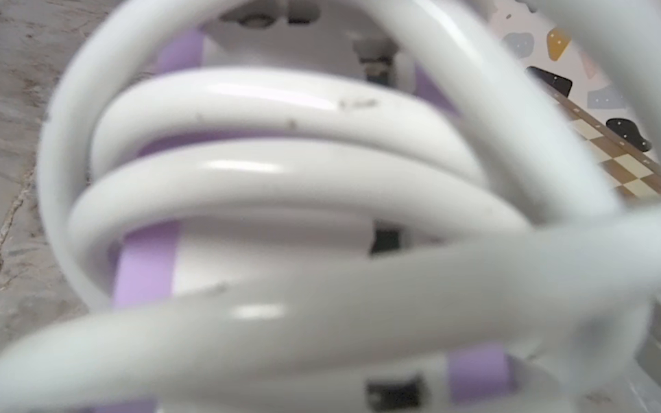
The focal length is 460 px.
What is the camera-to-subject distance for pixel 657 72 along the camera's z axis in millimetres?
56

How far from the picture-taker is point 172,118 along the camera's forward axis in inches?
2.43

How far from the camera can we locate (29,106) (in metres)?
0.329

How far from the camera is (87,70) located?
0.063 meters

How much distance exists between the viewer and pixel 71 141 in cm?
6.7

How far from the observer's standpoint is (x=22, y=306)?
0.228m

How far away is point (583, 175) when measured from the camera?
0.060 m
